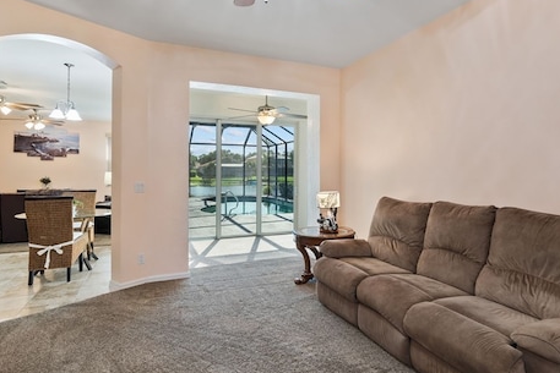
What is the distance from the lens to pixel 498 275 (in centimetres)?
232

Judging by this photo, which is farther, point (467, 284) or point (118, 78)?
point (118, 78)

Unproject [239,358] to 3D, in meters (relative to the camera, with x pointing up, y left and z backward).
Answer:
(-1.21, 0.27, -2.48)

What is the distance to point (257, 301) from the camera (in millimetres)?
3493

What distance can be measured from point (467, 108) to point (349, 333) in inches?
88.9

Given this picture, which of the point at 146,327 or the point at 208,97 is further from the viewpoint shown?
the point at 208,97

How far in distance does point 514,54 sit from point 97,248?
21.4ft

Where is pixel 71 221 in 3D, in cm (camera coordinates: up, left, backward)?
(-40, 240, -421)

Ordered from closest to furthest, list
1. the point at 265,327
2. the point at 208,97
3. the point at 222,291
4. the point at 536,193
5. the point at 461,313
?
the point at 461,313, the point at 536,193, the point at 265,327, the point at 222,291, the point at 208,97

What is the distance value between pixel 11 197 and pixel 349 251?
6515 millimetres

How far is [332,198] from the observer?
407 centimetres

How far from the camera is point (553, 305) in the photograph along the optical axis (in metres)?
1.95

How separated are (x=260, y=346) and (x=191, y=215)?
4760mm

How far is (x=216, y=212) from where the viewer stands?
688 cm

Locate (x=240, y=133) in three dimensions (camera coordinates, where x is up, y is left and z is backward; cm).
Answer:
(109, 77, -702)

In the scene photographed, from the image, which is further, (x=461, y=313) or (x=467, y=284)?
(x=467, y=284)

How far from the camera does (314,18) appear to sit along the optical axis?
10.9 ft

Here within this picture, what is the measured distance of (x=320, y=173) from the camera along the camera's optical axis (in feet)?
16.5

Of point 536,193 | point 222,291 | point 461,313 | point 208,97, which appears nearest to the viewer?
point 461,313

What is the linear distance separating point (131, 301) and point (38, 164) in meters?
6.88

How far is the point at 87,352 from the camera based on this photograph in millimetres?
2651

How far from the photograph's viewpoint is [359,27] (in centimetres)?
350

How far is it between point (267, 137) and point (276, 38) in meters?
3.39
